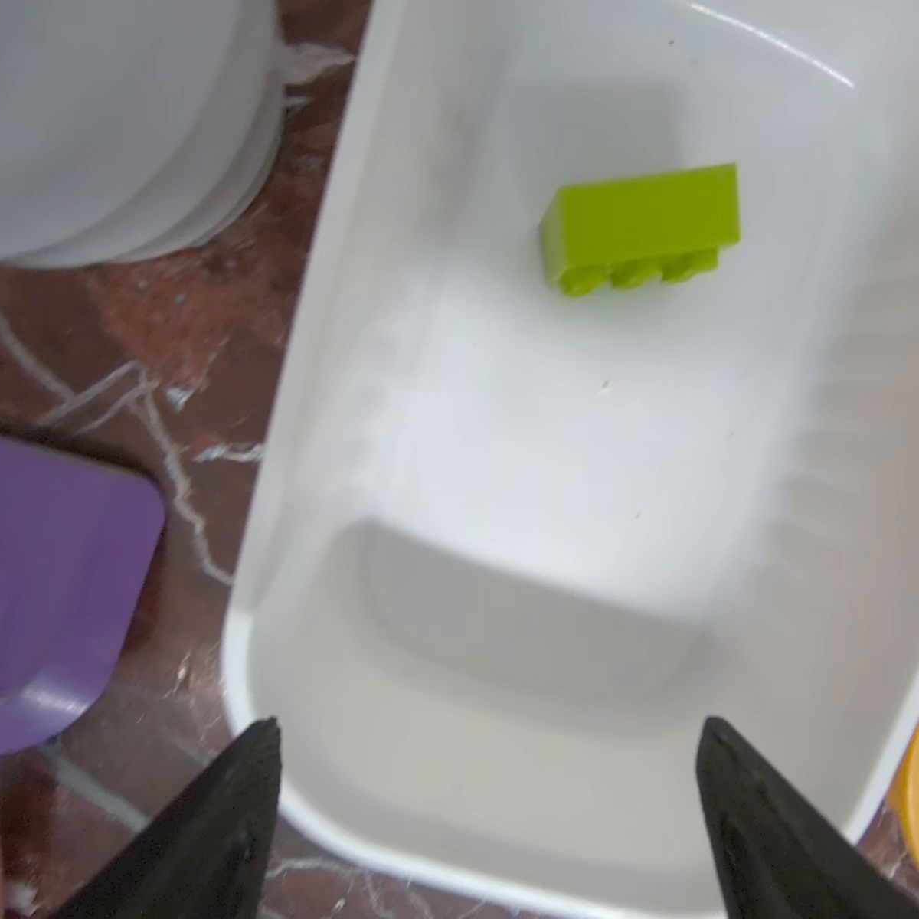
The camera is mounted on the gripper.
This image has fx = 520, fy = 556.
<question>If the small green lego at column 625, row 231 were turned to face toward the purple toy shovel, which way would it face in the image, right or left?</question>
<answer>Left.</answer>
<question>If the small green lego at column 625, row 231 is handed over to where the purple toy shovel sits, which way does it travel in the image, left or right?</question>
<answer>Left.</answer>
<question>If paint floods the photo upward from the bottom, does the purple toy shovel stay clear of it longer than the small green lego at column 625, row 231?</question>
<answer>No.</answer>
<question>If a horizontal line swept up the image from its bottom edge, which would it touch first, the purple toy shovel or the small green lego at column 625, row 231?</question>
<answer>The purple toy shovel.</answer>
